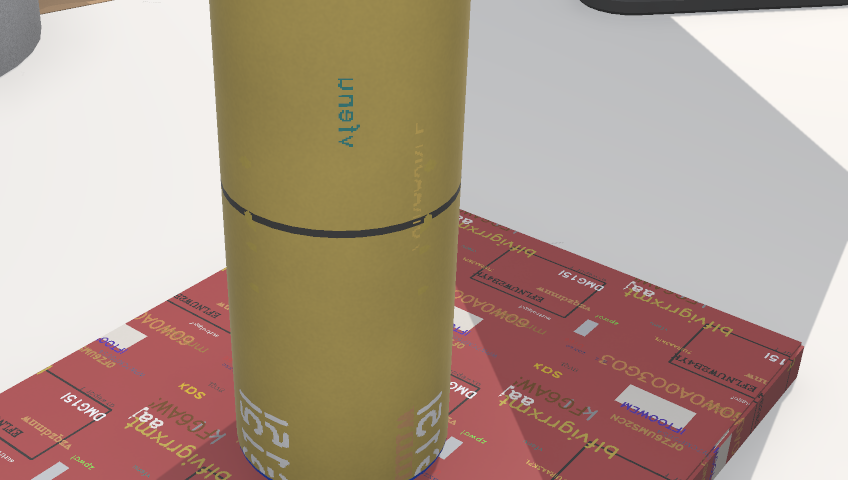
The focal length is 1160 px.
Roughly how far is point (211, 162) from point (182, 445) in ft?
0.599

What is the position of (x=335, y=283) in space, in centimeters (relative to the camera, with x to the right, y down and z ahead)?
(-1.8, 0.9, 24.2)

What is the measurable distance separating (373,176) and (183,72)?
0.323 meters

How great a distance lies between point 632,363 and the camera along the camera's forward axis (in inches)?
12.94

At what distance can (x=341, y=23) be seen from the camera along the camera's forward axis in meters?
0.213

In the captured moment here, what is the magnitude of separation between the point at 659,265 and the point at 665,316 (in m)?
0.051

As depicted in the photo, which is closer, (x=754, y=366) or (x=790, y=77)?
(x=754, y=366)

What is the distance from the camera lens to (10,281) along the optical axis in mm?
377

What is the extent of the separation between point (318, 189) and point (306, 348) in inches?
1.55

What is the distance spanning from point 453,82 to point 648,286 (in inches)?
5.99

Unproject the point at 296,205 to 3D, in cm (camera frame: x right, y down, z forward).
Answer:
(-2.6, -0.7, 23.4)

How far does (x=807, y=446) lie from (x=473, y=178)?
0.577ft

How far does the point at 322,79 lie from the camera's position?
219mm

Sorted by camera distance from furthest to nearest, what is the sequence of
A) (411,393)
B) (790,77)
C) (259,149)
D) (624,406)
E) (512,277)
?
(790,77) > (512,277) > (624,406) > (411,393) > (259,149)

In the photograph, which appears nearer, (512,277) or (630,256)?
(512,277)

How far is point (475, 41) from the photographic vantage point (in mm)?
576

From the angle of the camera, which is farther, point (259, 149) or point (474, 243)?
point (474, 243)

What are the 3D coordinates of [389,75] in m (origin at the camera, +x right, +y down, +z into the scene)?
(-0.007, -0.031, 0.221)

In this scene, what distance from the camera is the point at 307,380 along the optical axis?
0.839 feet

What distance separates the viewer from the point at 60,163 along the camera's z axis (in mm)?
450

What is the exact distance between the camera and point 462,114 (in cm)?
24.5

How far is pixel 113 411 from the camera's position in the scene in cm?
30.3

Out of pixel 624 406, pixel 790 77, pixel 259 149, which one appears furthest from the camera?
pixel 790 77
